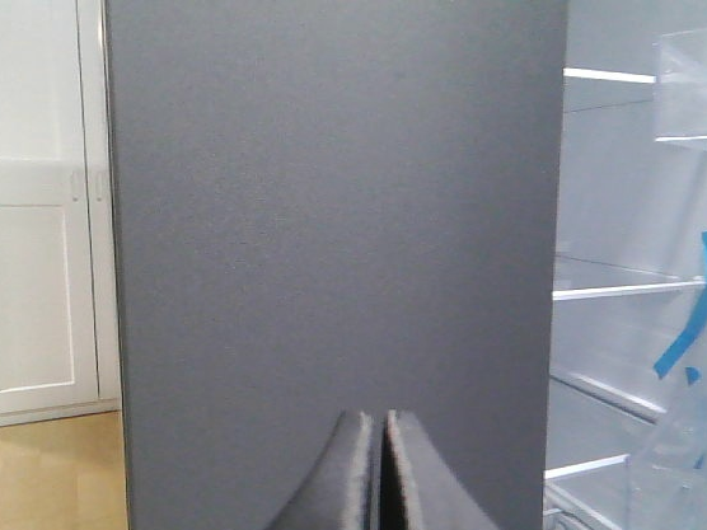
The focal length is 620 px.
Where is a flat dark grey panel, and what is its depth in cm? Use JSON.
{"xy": [341, 216], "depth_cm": 57.2}
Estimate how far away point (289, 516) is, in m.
0.073
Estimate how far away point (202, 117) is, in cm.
51.1
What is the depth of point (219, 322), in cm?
53.5
